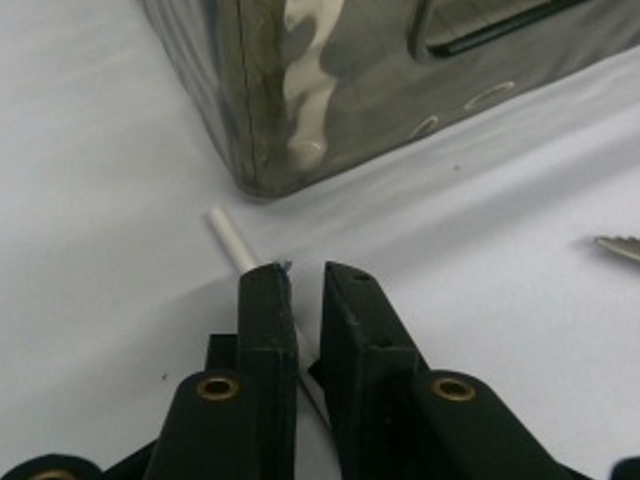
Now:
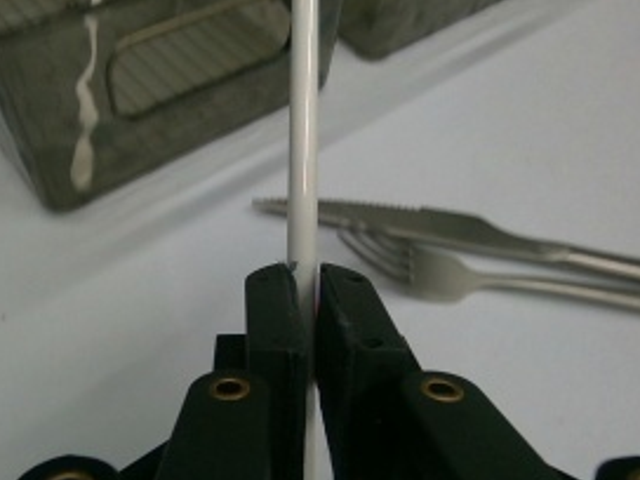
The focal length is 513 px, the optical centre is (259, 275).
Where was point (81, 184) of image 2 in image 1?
[305, 160]
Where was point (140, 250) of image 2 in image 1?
[384, 286]
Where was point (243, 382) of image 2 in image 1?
on the gripper
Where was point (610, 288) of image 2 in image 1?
out of view
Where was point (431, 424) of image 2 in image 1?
on the gripper
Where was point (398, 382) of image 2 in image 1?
on the gripper
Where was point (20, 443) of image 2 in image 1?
out of view
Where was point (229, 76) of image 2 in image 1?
out of view
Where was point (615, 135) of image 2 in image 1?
out of view
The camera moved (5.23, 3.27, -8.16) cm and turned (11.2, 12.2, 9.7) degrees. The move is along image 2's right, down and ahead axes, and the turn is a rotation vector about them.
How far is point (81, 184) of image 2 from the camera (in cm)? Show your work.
In image 1: (305, 160)
Lens distortion: small
Without the rotation = (305, 160) rotated by (-11.2, -12.2, -9.7) degrees = (184, 265)
Disparity in x = 184 - 81 = 103 px
Pixels from centre = 184 - 259 = -75 px
Depth = (focal length * move right - pixels from centre * move ahead) / disparity = (513 * 5.23 - (-75) * (-8.16)) / 103 = (2682.99 - 612) / 103 = 2070.99 / 103 = 20.1 cm
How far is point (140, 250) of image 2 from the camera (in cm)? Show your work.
In image 1: (384, 286)
Lens distortion: small
Without the rotation = (384, 286) rotated by (-11.2, -12.2, -9.7) degrees = (282, 374)
Disparity in x = 282 - 140 = 142 px
Pixels from centre = 282 - 259 = 23 px
Depth = (focal length * move right - pixels from centre * move ahead) / disparity = (513 * 5.23 - 23 * (-8.16)) / 142 = (2682.99 - (-187.68)) / 142 = 2870.67 / 142 = 20.2 cm
